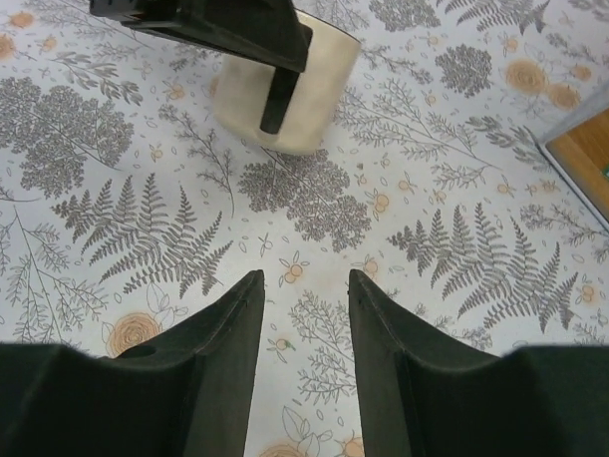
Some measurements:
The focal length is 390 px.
Prompt: Please tell me the depth of the spot at (421, 261) as seen from the camera. [cm] Just the number.
Response: 32.0

Prompt: Find the distance between the spot at (193, 52) and the camera. [cm] Just the number.
Response: 38.7

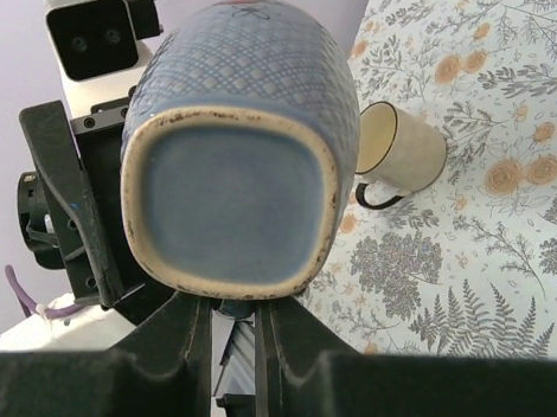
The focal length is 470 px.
Prompt: Please tell me the depth of the spot at (211, 119) as seen from the camera. [cm] Just the number.
Response: 8.3

Prompt: Find the distance between the spot at (166, 2) and the camera. [cm] Just the number.
Response: 71.6

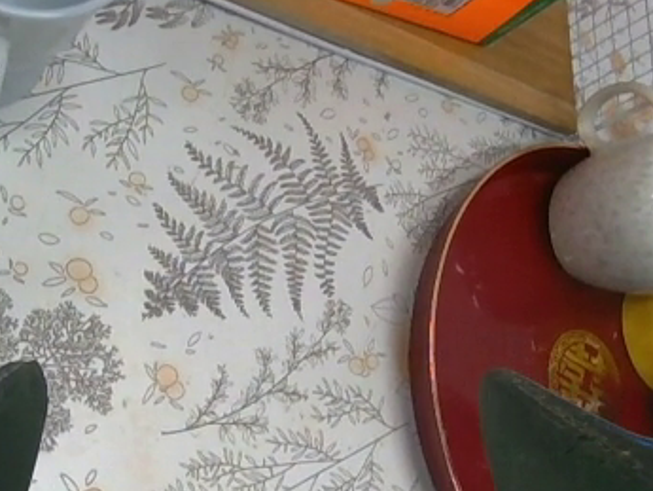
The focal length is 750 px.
Prompt: Please tell me the depth of the spot at (0, 42) as seen from the camera. [cm] Just the number.
Response: 22.9

Prompt: Find the distance between the spot at (387, 482) and the camera. [cm] Just the number.
Response: 37.4

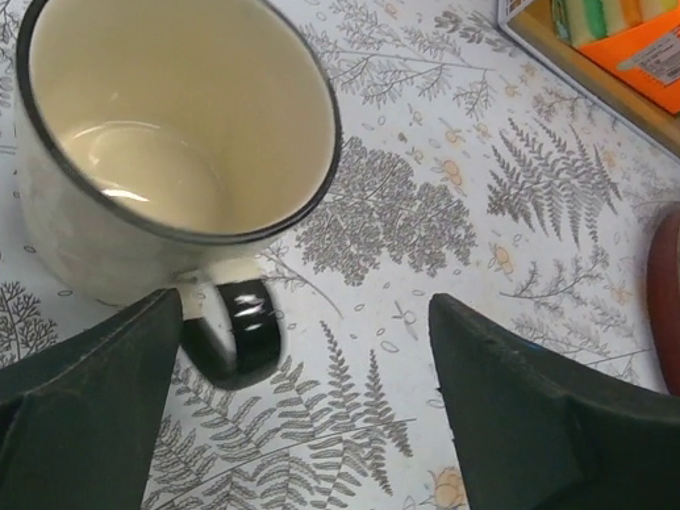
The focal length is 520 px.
Prompt: Please tell me the depth of the spot at (399, 393) as seen from the camera. [cm] Just the number.
Response: 24.0

Prompt: Find the distance between the spot at (162, 329) and the camera. [cm] Just the number.
Response: 13.1

